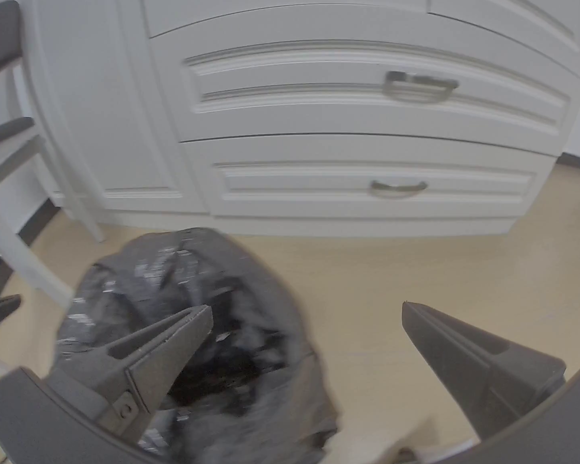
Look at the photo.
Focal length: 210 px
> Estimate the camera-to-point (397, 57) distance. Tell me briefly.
About 19.2 cm.
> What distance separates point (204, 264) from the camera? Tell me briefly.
Estimated at 21.1 cm.
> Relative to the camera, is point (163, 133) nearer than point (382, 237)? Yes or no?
yes
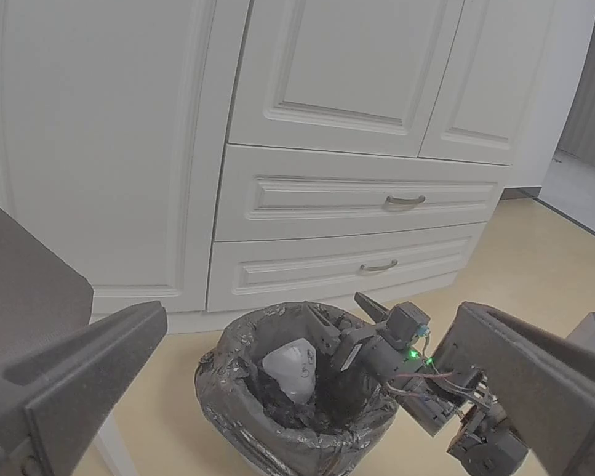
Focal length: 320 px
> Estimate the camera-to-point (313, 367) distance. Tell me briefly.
About 49.0 cm.
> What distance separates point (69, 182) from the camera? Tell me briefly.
Estimated at 40.9 cm.
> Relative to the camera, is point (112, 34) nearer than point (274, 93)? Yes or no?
yes
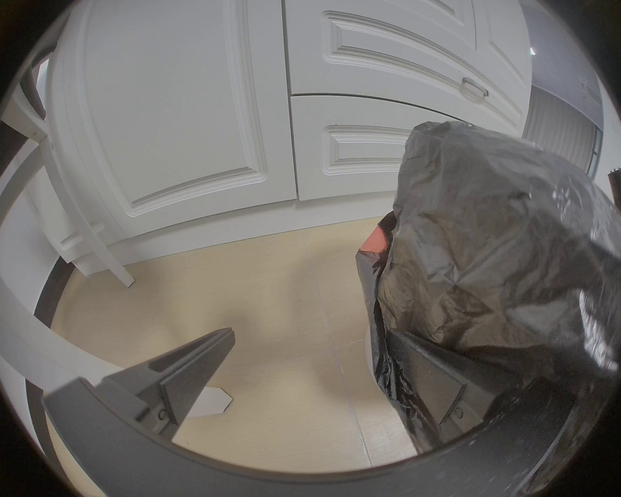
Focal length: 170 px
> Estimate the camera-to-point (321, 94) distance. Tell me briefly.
About 19.1 cm.
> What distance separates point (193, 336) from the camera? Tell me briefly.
Estimated at 21.7 cm.
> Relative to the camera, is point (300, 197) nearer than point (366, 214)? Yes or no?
yes
